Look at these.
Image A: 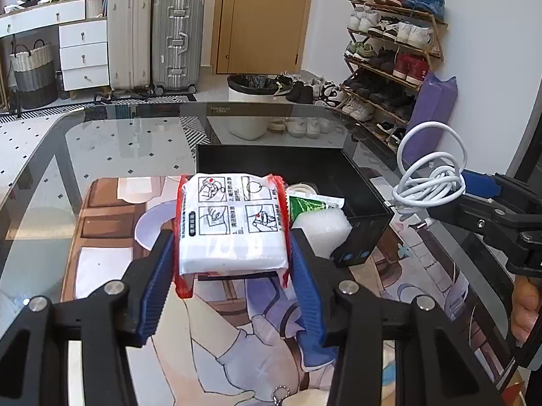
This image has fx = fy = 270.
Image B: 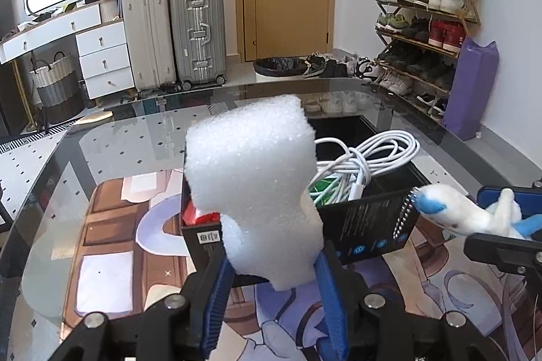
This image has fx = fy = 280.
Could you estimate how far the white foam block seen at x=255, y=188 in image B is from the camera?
7.7 centimeters
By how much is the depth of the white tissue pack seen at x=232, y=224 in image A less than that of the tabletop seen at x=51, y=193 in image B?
17.1 centimeters
